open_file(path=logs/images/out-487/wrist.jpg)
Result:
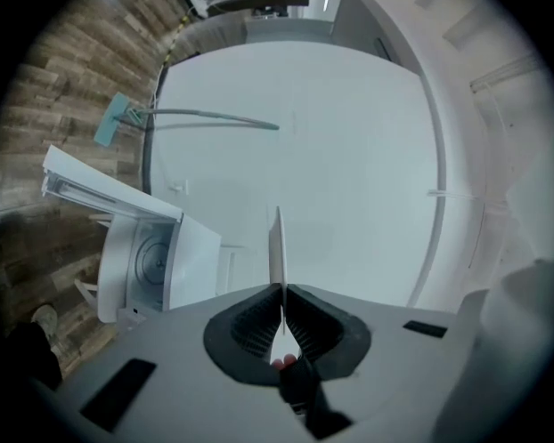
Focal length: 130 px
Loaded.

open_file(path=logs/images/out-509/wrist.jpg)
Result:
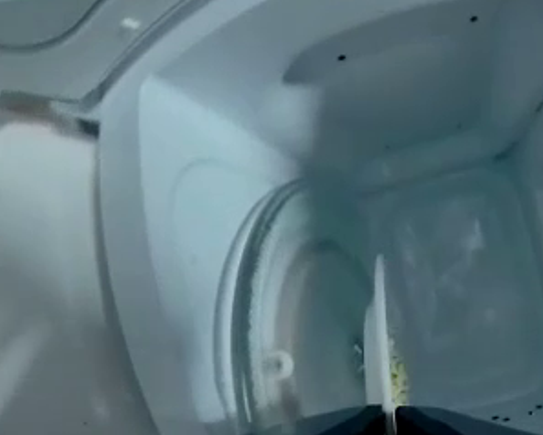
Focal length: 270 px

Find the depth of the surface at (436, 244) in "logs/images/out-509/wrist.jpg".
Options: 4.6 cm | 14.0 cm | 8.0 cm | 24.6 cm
24.6 cm
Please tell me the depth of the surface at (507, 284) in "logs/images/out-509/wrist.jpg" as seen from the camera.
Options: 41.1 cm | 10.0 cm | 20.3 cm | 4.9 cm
20.3 cm
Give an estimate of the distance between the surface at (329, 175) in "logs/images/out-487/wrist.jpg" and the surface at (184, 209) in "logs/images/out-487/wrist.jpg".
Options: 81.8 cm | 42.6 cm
81.8 cm
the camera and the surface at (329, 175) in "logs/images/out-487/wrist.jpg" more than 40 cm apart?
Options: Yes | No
Yes
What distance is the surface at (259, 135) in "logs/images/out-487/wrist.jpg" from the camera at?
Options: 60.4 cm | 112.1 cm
60.4 cm
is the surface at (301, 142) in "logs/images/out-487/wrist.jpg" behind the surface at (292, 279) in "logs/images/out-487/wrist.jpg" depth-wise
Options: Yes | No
No
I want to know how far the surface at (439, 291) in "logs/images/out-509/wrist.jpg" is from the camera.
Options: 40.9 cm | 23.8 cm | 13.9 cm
23.8 cm
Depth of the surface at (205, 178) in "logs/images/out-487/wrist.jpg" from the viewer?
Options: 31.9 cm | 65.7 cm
65.7 cm
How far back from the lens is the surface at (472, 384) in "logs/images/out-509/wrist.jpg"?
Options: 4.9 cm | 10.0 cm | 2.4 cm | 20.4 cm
20.4 cm
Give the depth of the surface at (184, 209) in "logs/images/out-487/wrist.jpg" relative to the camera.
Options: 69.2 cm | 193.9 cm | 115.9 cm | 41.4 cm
69.2 cm
